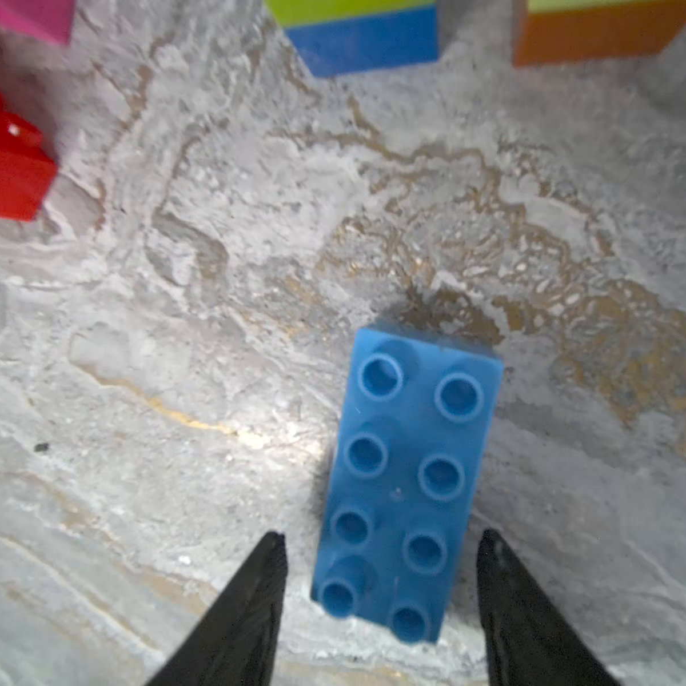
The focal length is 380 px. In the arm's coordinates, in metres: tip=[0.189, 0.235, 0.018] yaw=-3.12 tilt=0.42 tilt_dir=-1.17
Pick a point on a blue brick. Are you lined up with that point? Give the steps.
Blue brick: pixel (410, 475)
Going straight down, the gripper lands at: (385, 554)
Error right in the image ≈ 0.007 m
Error up in the image ≈ 0.024 m
Image right, in the arm's axes = (cos(yaw), sin(yaw)) = (cos(-3.12), sin(-3.12)) = (-1.000, -0.022)
Image up, in the arm's axes = (-sin(yaw), cos(yaw)) = (0.022, -1.000)
Move = error right × image right + error up × image up = 0.007 × (-1.000, -0.022) + 0.024 × (0.022, -1.000) = (-0.006, -0.024) m
Goal = tip + move = (0.189, 0.235) + (-0.006, -0.024) = (0.183, 0.211) m
Distance to move = √((-0.006)² + (-0.024)²) = 0.025 m
Lined up (within 0.02 m)? 0.025 ≥ 0.02, so no
